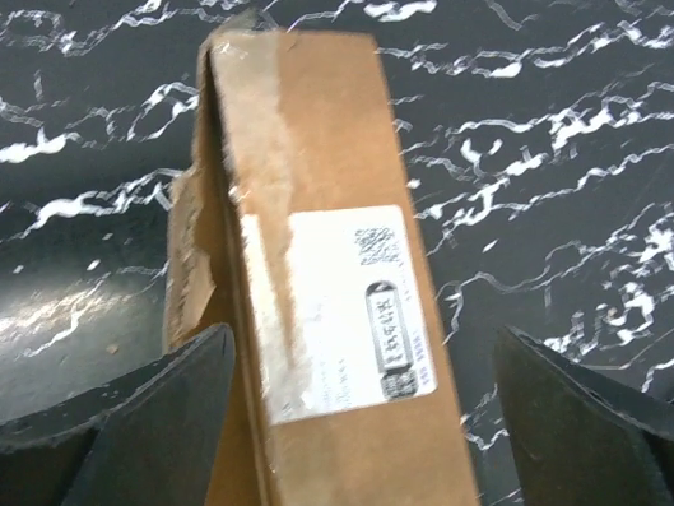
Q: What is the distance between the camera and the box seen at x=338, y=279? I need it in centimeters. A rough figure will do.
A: 19 centimeters.
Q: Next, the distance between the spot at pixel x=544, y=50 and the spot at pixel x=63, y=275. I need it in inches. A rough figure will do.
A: 14 inches.
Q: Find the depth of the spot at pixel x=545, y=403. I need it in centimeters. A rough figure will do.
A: 10 centimeters.
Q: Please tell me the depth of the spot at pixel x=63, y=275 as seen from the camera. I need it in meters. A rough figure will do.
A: 0.23 meters.
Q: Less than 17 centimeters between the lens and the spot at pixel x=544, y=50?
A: No.
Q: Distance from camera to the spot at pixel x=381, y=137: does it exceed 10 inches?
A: No.
